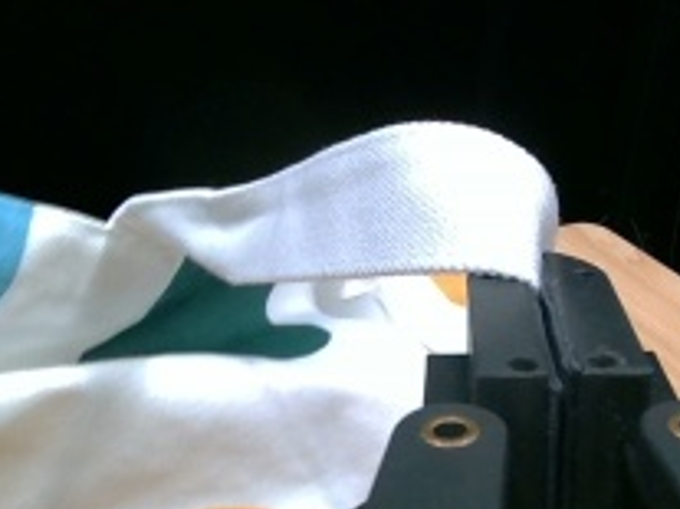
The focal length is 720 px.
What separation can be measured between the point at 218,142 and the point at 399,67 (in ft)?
1.041

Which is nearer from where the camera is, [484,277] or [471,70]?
[484,277]

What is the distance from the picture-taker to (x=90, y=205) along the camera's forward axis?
110.6 centimetres

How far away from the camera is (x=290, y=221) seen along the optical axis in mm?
163

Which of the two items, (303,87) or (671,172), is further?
(671,172)

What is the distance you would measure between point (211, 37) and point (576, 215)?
32.73 inches

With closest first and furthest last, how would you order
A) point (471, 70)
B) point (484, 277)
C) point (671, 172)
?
1. point (484, 277)
2. point (471, 70)
3. point (671, 172)

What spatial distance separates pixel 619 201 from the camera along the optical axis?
1.443 meters

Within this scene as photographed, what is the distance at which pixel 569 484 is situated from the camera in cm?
7.7

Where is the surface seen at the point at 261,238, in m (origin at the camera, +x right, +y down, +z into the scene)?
(-0.017, -0.004, 0.172)

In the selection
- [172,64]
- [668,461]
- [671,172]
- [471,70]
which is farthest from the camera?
[671,172]

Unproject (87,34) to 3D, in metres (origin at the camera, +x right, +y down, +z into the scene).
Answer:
(-0.322, -0.287, 1.007)

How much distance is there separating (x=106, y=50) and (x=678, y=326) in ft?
2.718

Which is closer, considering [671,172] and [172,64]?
[172,64]

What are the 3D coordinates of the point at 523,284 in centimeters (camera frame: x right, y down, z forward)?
(2.8, 0.5, 10.6)

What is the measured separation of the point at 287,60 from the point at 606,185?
0.743 meters

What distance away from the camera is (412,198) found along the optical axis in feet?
0.403

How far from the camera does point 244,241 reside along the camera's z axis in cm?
17.6

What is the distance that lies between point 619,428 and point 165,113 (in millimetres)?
1075

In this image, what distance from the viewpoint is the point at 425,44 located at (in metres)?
1.193

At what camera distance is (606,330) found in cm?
8.4

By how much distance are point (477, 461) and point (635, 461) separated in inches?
0.70

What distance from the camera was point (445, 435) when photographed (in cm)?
7.1
